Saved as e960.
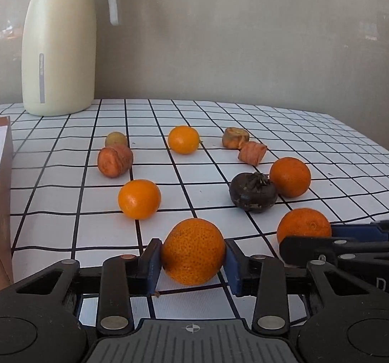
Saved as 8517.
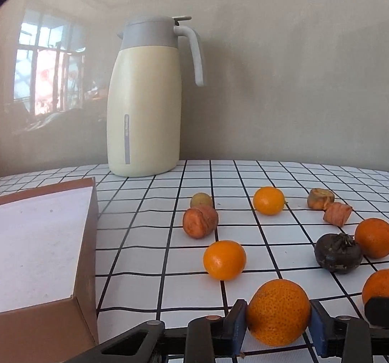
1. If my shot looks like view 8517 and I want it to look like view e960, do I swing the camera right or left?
right
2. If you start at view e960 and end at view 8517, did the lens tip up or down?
up
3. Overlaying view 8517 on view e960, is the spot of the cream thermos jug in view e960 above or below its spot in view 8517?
above
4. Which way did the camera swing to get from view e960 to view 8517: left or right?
left
